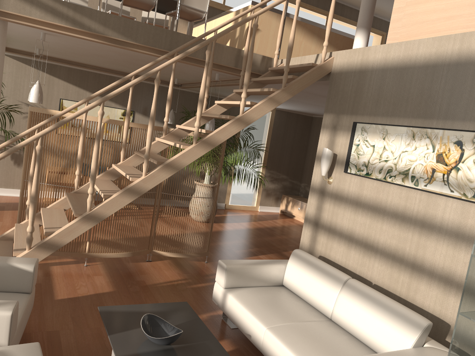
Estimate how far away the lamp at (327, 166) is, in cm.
407.1
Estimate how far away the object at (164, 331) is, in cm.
267.8
